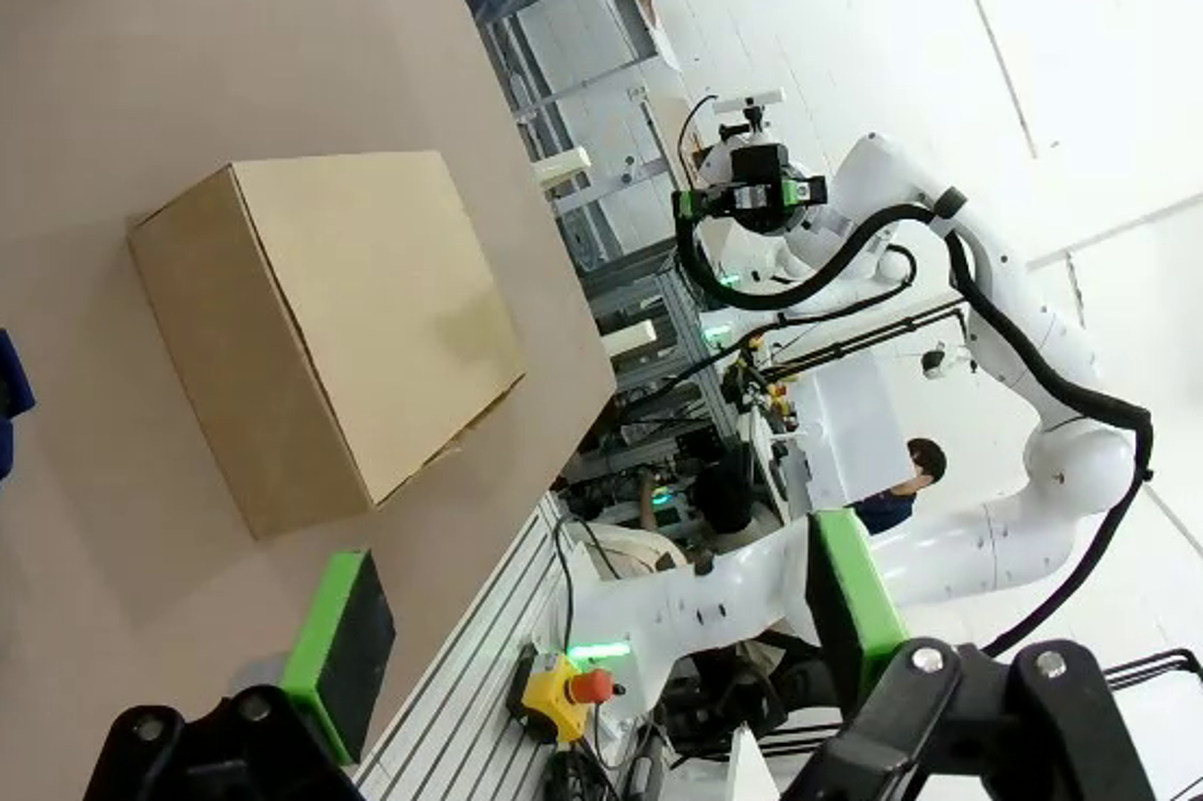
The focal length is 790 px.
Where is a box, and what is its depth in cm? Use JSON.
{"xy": [335, 324], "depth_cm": 38.4}
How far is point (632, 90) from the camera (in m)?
3.84
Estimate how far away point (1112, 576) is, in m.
2.85
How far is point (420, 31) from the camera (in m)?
0.82
